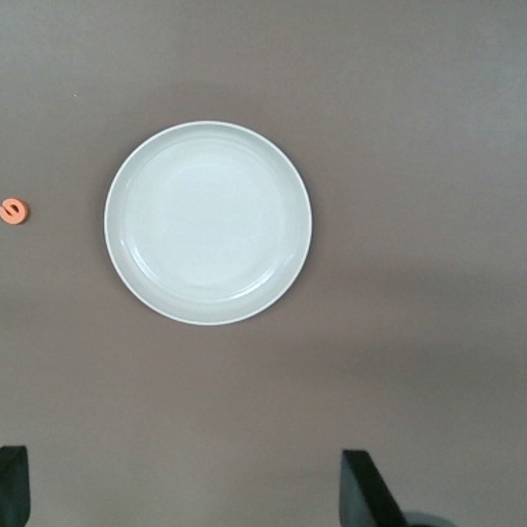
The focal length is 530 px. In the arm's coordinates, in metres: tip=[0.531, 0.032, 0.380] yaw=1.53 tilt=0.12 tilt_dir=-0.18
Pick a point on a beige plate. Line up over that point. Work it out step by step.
Beige plate: at (209, 224)
Where the gripper would land: (215, 240)
Error right in the image ≈ -0.007 m
Error up in the image ≈ 0.017 m
Image right, in the arm's axes = (cos(yaw), sin(yaw)) = (cos(1.53), sin(1.53)) = (0.041, 0.999)
Image up, in the arm's axes = (-sin(yaw), cos(yaw)) = (-0.999, 0.041)
Move = error right × image right + error up × image up = -0.007 × (0.041, 0.999) + 0.017 × (-0.999, 0.041) = (-0.017, -0.006) m
New position = tip + move = (0.531, 0.032) + (-0.017, -0.006) = (0.514, 0.026) m
Distance to move = √((-0.017)² + (-0.006)²) = 0.018 m
Already lined up (within 0.02 m)? 0.018 < 0.02, so yes
